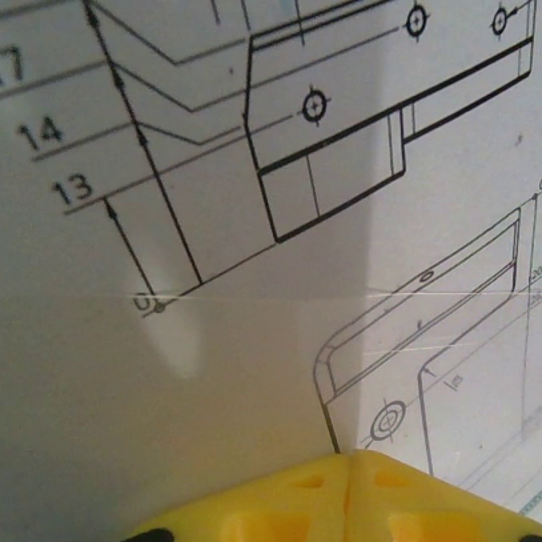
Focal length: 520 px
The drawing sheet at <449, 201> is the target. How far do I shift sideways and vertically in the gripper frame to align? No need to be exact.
Right 2 cm and up 5 cm.

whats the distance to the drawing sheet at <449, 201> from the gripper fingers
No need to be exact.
Roughly 5 cm.

